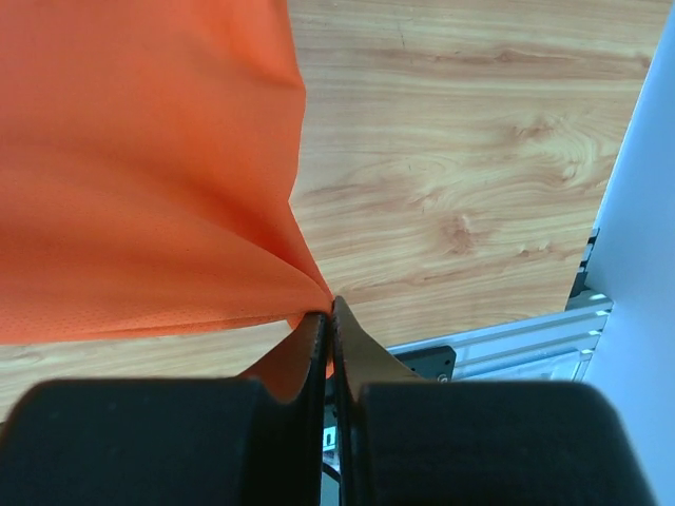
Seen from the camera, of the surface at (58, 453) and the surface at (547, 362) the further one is the surface at (547, 362).
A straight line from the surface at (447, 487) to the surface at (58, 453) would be 1.1 in long.
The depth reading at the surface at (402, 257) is 13.9 in.
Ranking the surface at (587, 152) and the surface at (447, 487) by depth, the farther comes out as the surface at (587, 152).
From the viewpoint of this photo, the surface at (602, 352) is 19.5 in away.
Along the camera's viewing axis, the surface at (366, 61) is 10.6 in out.
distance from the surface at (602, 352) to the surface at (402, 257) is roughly 12.9 in
